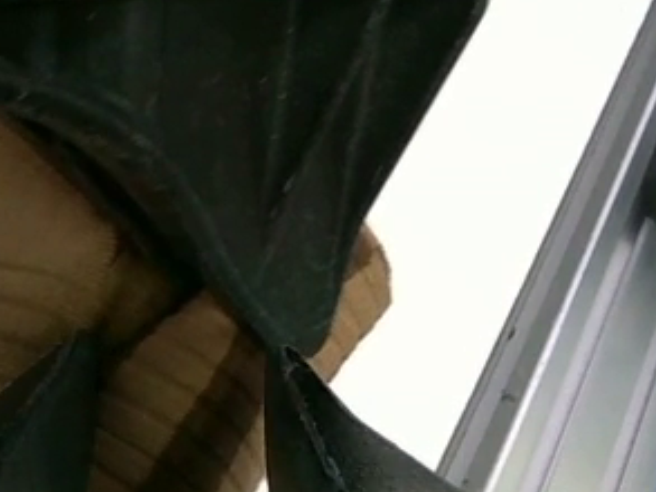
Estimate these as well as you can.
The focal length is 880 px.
Please report the distance between the lens and the spot at (122, 97). [inches] A rough figure will do. Reply in plain English.

From the lens, the spot at (122, 97) is about 4 in away.

Are the camera and the spot at (439, 430) separated by more than 5.3 in? Answer yes or no.

Yes.

Tell me the distance from the viewpoint to the spot at (269, 352). [inches] A rough figure will do. Reply in plain English.

By my estimate, the spot at (269, 352) is 6 in from the camera.

For this image, determine the depth of the spot at (574, 153). [inches] A rough figure will do. Reply in plain English.

The distance between the lens and the spot at (574, 153) is 12 in.

Give me the direct distance from the spot at (303, 180) to the spot at (439, 430). [inches] A rough figure will do. Reply in plain English.

Straight-line distance, the spot at (303, 180) to the spot at (439, 430): 5 in.

